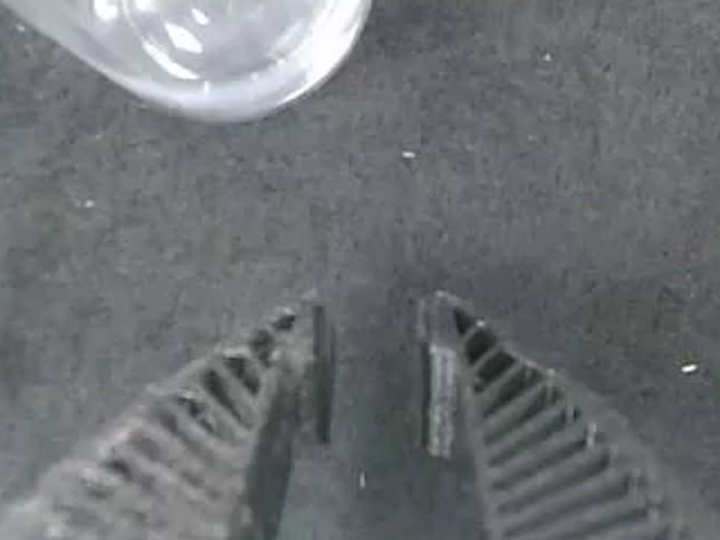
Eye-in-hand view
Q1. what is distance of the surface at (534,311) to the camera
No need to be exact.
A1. 155 mm

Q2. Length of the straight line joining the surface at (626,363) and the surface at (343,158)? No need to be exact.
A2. 53 mm

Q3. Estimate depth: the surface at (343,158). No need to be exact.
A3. 156 mm

